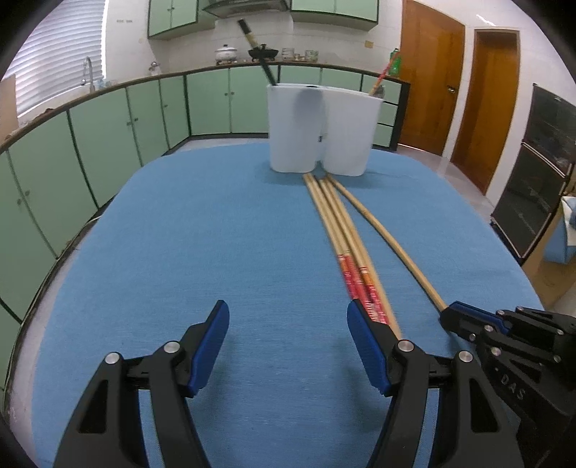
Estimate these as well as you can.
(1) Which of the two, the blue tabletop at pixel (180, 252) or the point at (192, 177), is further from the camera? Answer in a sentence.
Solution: Between the blue tabletop at pixel (180, 252) and the point at (192, 177), the object deeper in the scene is the point at (192, 177).
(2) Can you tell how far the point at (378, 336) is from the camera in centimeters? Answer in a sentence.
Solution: The distance from the camera to the point at (378, 336) is 8 cm.
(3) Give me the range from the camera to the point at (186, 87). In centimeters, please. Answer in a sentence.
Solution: The estimated depth of the point at (186, 87) from the camera is 160 cm.
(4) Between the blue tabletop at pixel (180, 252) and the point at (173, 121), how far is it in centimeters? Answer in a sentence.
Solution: The 3D distance between the point at (173, 121) and the blue tabletop at pixel (180, 252) comes to 206 cm.
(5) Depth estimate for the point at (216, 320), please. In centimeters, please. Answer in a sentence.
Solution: Along the camera's viewing axis, the point at (216, 320) is 10 cm out.
